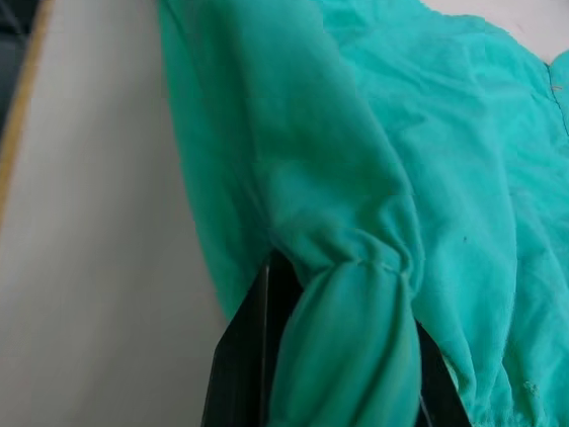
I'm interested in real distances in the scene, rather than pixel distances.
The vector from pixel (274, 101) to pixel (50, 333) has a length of 9.2 cm.
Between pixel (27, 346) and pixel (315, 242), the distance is 9.7 cm.
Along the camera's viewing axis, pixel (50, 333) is 11.5 cm out.
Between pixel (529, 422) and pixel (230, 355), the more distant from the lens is pixel (529, 422).
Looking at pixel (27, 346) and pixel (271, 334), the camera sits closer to pixel (271, 334).
